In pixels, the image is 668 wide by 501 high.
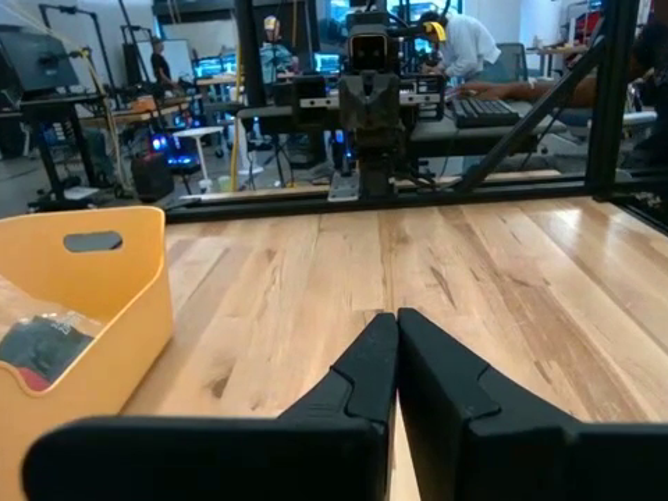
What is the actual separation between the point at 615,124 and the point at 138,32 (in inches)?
193.45

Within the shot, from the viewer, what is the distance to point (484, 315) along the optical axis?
43.5 centimetres

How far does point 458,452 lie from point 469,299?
0.421 meters

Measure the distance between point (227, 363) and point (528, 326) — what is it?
279 millimetres

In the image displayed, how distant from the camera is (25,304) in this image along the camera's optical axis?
39.2cm

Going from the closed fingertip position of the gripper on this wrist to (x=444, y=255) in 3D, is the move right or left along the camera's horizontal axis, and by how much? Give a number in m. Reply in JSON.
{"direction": "right", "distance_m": 0.126}

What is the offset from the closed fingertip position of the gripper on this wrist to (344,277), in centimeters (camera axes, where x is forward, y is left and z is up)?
(43.8, 0.2, -1.3)

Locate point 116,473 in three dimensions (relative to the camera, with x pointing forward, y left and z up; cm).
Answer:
(3.5, 1.7, -1.7)

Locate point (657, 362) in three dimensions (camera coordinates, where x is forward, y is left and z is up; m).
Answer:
(0.344, -0.259, -0.090)

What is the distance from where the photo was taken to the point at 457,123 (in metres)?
1.132

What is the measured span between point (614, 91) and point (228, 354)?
660 mm

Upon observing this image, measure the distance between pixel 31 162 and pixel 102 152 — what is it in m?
1.613

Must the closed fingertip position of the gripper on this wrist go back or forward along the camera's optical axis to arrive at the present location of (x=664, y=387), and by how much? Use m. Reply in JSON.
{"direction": "forward", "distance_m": 0.212}

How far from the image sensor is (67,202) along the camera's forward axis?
4.171 meters

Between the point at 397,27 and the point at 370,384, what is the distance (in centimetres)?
69.5

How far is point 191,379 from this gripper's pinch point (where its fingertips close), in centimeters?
33.4

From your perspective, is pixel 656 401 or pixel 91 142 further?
pixel 91 142

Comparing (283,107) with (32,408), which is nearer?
(32,408)

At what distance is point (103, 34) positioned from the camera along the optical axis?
4452 mm

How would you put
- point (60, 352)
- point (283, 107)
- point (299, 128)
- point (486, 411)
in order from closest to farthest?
1. point (486, 411)
2. point (60, 352)
3. point (299, 128)
4. point (283, 107)

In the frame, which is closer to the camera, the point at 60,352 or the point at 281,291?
the point at 60,352

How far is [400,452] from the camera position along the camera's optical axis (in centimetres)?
29.8

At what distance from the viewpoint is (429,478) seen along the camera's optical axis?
0.082 metres

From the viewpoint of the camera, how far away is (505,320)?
42.3cm

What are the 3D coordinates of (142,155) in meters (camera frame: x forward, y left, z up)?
(4.207, 1.743, 0.870)

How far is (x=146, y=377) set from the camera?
407 millimetres

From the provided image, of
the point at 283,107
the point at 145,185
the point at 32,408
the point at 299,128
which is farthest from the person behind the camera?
the point at 145,185
